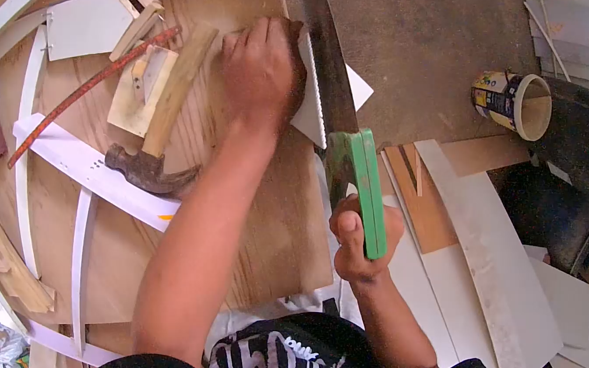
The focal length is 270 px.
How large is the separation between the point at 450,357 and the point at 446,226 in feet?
1.806

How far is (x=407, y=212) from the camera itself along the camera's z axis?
1.083 metres

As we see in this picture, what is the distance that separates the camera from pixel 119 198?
10.86 inches

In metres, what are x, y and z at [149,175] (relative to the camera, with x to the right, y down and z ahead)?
(-0.186, -0.014, 0.310)

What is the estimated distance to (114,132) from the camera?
29.7cm

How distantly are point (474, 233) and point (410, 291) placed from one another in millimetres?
386

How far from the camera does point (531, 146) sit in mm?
1021

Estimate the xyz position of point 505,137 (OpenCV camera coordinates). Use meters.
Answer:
(1.119, -0.276, 1.098)

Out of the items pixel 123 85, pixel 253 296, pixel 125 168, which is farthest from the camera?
pixel 253 296

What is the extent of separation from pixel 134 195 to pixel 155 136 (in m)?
0.079

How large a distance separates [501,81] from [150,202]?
1401mm

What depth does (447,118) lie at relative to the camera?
1170 mm

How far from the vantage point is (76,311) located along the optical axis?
35.0 cm

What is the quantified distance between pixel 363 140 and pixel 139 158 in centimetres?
26.9

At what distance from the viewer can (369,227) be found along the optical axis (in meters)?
0.237

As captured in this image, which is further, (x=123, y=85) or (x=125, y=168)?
(x=125, y=168)

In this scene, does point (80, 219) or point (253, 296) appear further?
point (253, 296)

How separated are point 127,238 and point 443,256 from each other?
1.094 metres

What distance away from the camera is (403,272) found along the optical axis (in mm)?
992

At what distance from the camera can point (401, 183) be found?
3.781 ft

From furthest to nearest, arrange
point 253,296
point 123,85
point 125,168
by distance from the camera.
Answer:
point 253,296 → point 125,168 → point 123,85

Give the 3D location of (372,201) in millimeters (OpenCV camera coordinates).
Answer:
(70, 15, 233)
